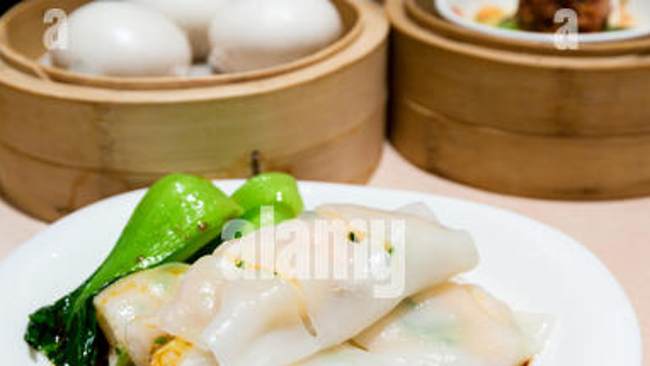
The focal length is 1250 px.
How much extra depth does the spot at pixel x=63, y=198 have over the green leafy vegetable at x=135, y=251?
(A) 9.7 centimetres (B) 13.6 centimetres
(A)
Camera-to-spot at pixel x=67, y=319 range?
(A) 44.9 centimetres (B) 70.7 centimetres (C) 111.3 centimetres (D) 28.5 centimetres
(A)
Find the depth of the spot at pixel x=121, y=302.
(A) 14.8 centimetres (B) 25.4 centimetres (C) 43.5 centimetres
(C)
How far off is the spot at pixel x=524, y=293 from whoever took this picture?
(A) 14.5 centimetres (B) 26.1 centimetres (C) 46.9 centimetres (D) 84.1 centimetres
(C)
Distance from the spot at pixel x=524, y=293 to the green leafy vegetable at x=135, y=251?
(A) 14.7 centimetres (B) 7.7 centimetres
(A)
